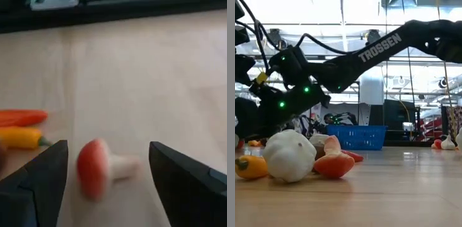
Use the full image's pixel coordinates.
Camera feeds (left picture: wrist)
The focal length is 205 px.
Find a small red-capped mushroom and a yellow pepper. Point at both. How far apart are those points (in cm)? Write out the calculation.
Small red-capped mushroom: pixel (98, 167), depth ≈ 9.8 cm
Yellow pepper: pixel (16, 136), depth ≈ 12.3 cm
Gap across the image ≈ 5.0 cm
Depth gap = 12.3 − 9.8 = 2.5 cm
Straight-line distance = √(gap across the image² + depth gap²) = √(5.0² + 2.5²) = 5.6 cm
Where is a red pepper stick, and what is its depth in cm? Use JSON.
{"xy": [4, 118], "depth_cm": 13.0}
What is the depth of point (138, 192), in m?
0.11
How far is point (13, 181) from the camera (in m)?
0.06
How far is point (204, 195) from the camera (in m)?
0.06
